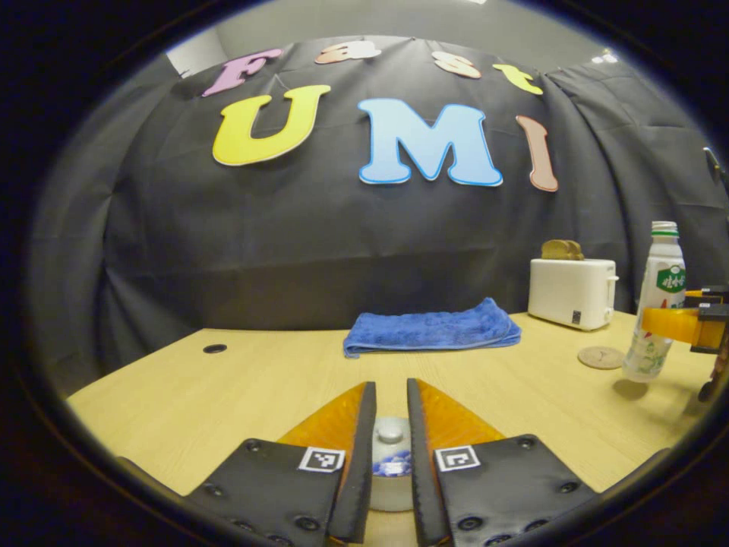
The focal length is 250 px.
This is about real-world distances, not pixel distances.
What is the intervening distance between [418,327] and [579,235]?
64.9 cm

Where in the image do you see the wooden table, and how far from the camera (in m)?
(241, 387), 0.315 m

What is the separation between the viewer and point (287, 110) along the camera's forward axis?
542 mm

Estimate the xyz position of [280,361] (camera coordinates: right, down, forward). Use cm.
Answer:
(-17.0, 19.4, 43.1)

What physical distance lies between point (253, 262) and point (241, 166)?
0.31 m

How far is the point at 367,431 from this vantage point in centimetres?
6.9

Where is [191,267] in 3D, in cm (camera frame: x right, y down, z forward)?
(-50.6, -2.5, 57.5)

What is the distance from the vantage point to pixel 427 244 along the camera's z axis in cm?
57.4

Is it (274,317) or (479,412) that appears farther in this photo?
(274,317)

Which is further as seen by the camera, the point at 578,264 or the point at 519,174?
the point at 519,174

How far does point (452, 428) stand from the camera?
6.6 centimetres

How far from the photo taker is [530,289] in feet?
1.83

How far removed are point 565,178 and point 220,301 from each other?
116.9cm

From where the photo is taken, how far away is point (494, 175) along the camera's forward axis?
1.800ft

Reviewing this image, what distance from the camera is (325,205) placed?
22.51 inches

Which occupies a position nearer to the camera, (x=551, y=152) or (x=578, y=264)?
(x=578, y=264)

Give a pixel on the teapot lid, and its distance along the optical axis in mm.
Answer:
(389, 434), 68 mm

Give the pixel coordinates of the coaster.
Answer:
(600, 357)

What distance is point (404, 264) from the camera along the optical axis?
0.58 meters

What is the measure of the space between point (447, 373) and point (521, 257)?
444 mm
